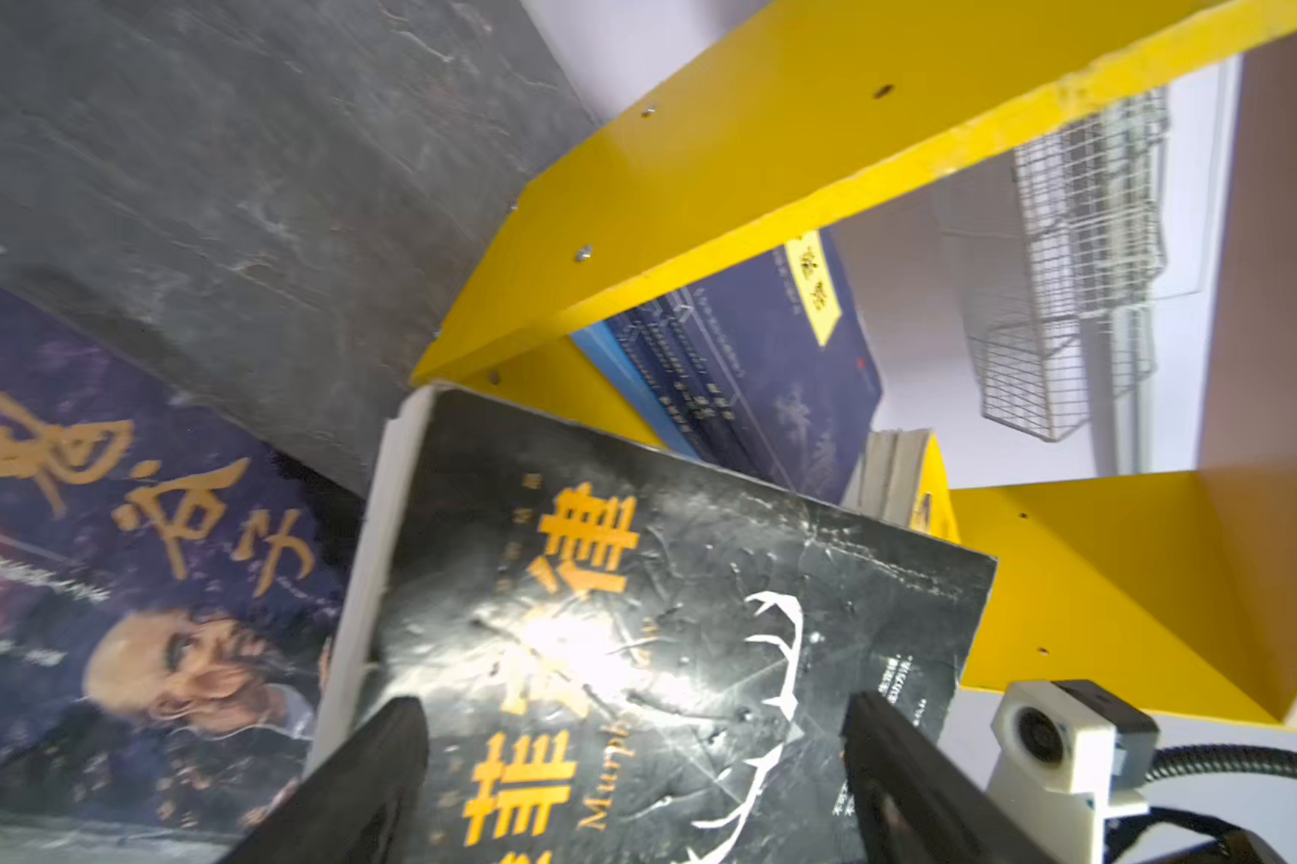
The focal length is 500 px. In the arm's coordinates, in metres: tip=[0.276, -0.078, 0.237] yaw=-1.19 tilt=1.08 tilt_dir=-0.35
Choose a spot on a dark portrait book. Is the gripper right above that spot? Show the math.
Dark portrait book: at (127, 553)
Going straight down, the gripper lands at: (478, 698)
Offset right in the picture ≈ -0.046 m
Offset up in the picture ≈ 0.036 m
Picture right, in the arm's axes = (cos(yaw), sin(yaw)) = (cos(-1.19), sin(-1.19)) = (0.372, -0.928)
Picture up, in the arm's axes = (-sin(yaw), cos(yaw)) = (0.928, 0.372)
Move = offset right · picture right + offset up · picture up = -0.046 · (0.372, -0.928) + 0.036 · (0.928, 0.372) = (0.016, 0.056) m
Goal = tip + move = (0.276, -0.078) + (0.016, 0.056) = (0.292, -0.022) m
Length of the move = √(0.016² + 0.056²) = 0.058 m
Lined up (within 0.02 m)? 0.058 ≥ 0.02, so no
